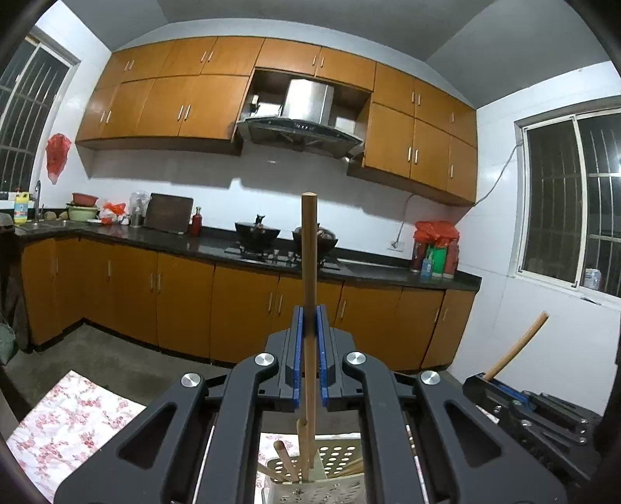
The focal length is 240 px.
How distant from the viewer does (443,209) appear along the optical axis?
2106mm

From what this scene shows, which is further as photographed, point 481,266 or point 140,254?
point 481,266

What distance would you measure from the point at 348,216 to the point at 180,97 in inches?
66.01

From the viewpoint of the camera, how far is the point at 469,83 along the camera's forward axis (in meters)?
1.416

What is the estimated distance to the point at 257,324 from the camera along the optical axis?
4.545 ft

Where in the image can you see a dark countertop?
(217,248)

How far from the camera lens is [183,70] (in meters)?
1.264

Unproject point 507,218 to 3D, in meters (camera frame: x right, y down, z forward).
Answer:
(1.530, -0.258, 1.373)

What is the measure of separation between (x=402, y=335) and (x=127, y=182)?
2.631m

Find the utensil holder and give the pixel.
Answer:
(338, 463)

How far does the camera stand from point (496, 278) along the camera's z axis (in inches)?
56.09

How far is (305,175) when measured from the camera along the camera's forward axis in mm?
1891

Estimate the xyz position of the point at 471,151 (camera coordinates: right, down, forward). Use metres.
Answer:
(1.477, -0.921, 1.682)

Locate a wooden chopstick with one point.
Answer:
[309,271]

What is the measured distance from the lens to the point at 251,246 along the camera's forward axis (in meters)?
1.544

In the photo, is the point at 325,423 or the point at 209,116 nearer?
the point at 325,423

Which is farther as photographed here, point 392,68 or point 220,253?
point 392,68

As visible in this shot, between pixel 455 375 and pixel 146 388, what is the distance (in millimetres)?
2303

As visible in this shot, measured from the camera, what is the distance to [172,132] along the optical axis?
1343 mm

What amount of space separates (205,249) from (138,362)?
90.5cm
